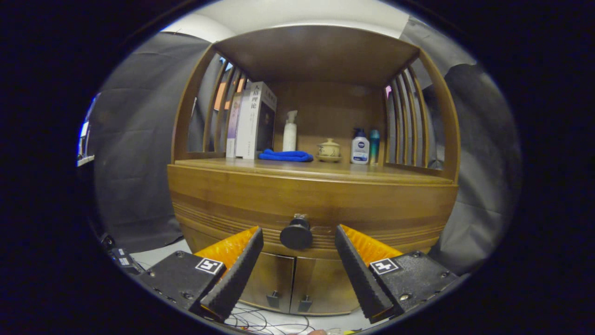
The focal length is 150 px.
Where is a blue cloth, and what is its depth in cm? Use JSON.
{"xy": [290, 156], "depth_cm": 39.8}
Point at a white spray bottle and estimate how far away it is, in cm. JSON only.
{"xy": [290, 133], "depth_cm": 48.6}
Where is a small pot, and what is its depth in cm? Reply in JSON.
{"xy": [329, 149], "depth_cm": 43.7}
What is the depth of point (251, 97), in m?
0.387
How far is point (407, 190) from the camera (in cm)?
15.9
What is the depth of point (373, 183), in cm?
16.5
